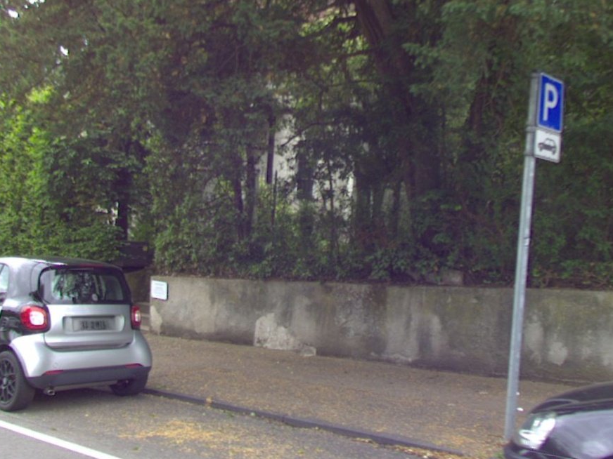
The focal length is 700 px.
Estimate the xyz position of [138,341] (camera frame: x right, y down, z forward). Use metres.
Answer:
(-1.85, 1.20, 7.60)

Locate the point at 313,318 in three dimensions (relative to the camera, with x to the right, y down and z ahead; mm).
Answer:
(97, 1251, 10126)

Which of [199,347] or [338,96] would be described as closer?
[338,96]

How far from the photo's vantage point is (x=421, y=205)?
8943 mm

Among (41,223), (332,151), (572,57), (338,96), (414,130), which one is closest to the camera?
(572,57)

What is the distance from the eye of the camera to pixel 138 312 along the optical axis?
770cm

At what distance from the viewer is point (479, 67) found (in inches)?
223

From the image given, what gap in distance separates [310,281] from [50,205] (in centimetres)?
602

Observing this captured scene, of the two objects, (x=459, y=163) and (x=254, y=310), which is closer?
(x=459, y=163)

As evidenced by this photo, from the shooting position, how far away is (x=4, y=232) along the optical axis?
14.8 m

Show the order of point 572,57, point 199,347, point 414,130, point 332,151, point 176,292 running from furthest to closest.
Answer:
point 176,292, point 199,347, point 332,151, point 414,130, point 572,57

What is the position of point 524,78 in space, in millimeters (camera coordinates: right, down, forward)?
(1858, -1265, 6185)

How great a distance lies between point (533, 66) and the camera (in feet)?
20.3

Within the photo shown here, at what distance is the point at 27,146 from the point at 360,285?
8089 mm

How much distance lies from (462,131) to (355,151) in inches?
76.4

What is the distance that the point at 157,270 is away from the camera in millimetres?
14069

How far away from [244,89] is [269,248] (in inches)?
185

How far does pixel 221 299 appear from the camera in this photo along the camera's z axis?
37.2 feet

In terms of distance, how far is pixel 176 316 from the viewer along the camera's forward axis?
12.0 metres

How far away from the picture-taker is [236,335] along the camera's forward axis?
438 inches

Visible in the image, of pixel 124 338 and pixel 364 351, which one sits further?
pixel 364 351

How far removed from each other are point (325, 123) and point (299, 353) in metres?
3.29

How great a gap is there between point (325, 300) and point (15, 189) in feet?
26.0
